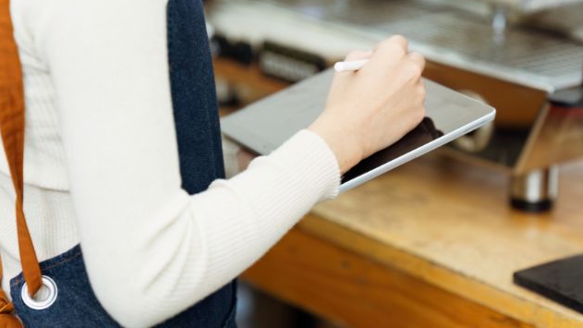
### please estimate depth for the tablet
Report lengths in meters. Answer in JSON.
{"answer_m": 1.73}

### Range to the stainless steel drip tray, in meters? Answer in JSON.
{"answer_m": 2.14}

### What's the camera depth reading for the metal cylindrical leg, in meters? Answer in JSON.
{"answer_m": 1.98}

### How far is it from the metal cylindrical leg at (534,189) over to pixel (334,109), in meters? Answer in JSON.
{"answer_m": 0.57}

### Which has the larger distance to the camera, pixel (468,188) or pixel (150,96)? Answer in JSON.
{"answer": "pixel (468,188)"}

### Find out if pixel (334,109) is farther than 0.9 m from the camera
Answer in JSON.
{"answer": true}

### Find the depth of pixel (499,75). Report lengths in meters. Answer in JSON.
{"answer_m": 1.91}

